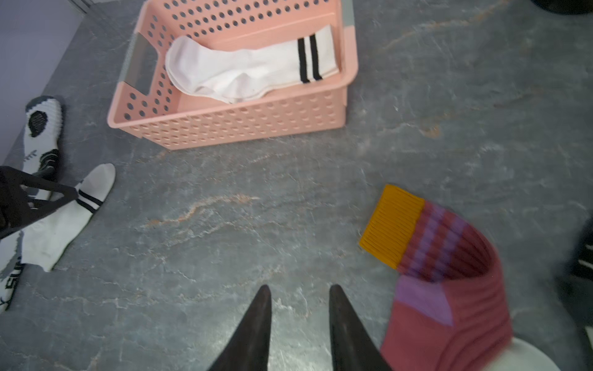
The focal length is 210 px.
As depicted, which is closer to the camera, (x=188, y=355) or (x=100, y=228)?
(x=188, y=355)

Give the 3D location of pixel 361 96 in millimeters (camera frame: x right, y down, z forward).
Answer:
(84, -102, 274)

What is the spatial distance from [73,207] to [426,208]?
49.8cm

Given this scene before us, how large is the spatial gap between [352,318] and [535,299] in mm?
219

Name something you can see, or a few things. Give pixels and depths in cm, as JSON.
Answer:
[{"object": "maroon sock", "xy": [449, 289], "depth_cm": 16.6}]

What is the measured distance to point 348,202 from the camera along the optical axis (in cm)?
23.9

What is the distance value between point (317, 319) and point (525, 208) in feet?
0.739

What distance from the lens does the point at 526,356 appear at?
0.163m

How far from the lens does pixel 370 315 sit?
203 mm

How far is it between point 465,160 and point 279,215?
0.213 m

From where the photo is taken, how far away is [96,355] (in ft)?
0.848

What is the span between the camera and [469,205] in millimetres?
210

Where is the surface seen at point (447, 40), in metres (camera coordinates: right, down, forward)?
(0.193, -0.167, 0.268)

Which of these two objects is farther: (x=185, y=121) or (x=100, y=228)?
(x=100, y=228)

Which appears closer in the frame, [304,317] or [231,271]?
[304,317]

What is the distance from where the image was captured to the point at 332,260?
0.225m

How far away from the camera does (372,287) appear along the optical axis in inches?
8.23

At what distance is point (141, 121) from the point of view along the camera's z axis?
0.237 meters
